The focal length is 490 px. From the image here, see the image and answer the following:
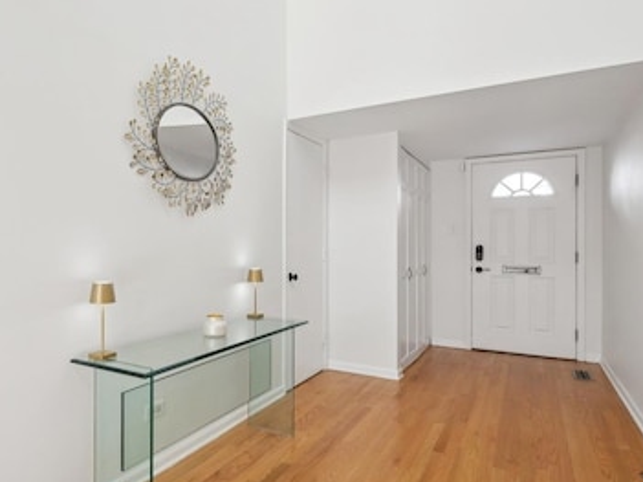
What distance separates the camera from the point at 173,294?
258 centimetres

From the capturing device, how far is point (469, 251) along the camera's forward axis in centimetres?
598

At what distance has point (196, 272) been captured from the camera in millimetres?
2785

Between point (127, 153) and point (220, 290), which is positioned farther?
point (220, 290)

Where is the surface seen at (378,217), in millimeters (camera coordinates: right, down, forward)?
(457, -212, 4554)

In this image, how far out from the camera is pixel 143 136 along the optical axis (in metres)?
2.34

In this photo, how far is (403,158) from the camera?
481 cm

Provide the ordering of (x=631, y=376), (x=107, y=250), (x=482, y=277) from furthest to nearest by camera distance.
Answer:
(x=482, y=277) → (x=631, y=376) → (x=107, y=250)

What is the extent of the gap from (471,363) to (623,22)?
3248 millimetres

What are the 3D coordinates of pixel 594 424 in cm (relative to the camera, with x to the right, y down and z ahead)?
(173, 121, 367)

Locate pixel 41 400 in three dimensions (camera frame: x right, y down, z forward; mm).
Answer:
(-1129, 647, 1773)

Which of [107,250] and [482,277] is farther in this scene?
[482,277]

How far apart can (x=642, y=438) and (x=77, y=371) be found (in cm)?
336

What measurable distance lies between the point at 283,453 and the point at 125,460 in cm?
114

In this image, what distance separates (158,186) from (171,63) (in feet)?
2.31

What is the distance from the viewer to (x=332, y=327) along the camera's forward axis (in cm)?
474

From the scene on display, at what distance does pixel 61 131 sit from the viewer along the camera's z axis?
1.88m

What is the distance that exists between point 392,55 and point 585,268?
327 centimetres

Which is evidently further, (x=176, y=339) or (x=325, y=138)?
(x=325, y=138)

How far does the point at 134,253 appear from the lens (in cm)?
230

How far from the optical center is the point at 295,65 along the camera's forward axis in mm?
3861

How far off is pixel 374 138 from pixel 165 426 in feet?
10.2

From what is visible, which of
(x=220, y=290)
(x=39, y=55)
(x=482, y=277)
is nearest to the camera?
(x=39, y=55)
